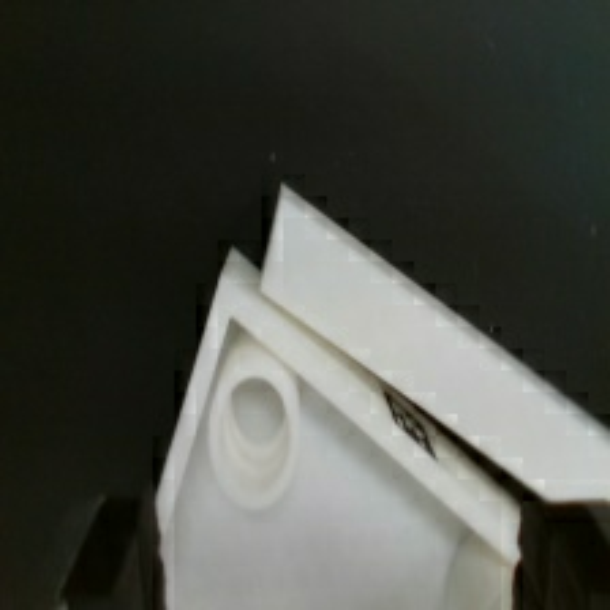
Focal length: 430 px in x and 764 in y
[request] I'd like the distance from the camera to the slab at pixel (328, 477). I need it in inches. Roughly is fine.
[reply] 7 inches
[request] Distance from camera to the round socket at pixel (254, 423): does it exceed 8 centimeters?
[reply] yes
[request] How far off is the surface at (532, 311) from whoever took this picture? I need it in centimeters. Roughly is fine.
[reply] 19 centimeters
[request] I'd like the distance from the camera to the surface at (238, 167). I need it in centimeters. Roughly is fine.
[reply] 17 centimeters
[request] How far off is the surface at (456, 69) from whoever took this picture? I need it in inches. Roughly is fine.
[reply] 7 inches
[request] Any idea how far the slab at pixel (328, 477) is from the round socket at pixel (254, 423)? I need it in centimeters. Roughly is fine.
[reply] 4 centimeters
